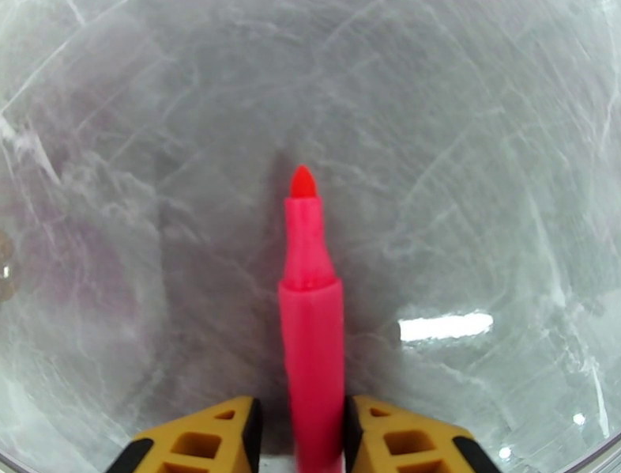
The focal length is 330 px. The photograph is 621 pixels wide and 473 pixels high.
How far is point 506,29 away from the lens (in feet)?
0.244

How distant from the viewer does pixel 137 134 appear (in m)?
0.077

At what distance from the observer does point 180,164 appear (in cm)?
7.9

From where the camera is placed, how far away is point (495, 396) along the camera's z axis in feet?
0.310

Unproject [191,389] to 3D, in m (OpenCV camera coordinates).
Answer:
(-0.036, 0.047, 0.089)

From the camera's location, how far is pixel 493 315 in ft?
0.292

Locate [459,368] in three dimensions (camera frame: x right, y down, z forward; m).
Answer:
(0.048, 0.042, 0.091)

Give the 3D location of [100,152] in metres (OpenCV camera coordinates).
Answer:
(-0.059, -0.024, 0.077)

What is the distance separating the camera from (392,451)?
0.071 meters

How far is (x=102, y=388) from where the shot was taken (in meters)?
0.089

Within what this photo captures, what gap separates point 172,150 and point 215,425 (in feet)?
0.230

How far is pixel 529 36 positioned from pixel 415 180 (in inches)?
2.81

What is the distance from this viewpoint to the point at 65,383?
0.291 ft

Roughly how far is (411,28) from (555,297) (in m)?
0.099

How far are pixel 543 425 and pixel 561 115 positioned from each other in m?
0.130

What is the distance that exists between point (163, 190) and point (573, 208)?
12.8 cm

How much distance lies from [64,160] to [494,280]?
5.30 inches

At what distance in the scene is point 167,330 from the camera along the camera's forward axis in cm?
8.6
